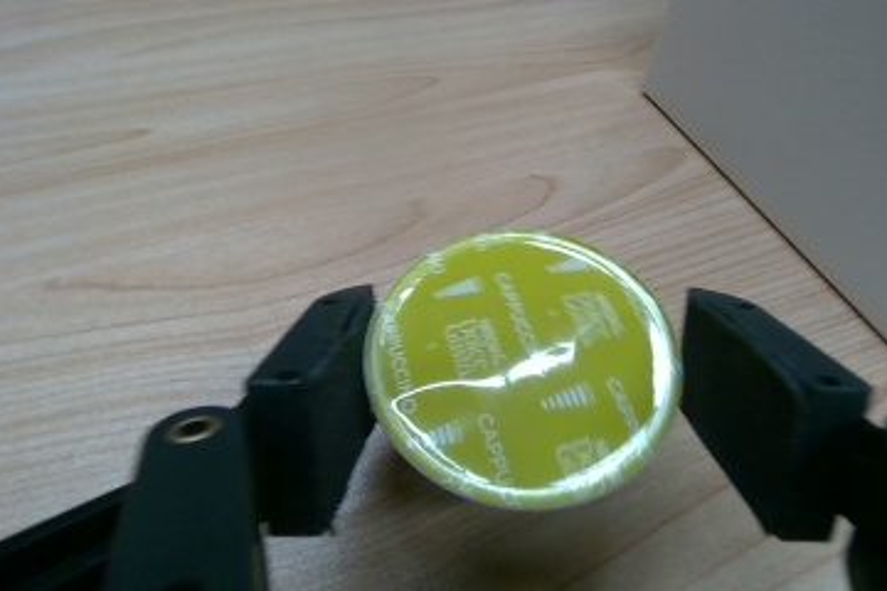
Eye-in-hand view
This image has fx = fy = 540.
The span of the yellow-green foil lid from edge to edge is 0.045 m.
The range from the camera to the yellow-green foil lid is 0.078 m.
